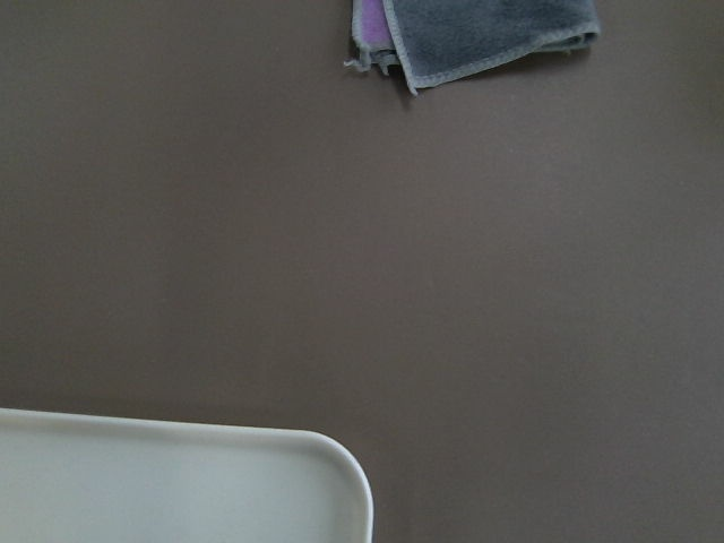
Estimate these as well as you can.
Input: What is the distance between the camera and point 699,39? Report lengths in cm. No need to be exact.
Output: 28 centimeters
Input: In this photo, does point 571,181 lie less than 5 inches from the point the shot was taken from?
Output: no
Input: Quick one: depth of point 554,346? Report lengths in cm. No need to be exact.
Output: 25 centimeters
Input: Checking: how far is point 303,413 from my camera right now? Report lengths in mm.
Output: 256 millimeters
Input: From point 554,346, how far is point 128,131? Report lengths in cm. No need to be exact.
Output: 26 centimeters
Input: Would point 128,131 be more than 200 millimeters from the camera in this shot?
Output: yes
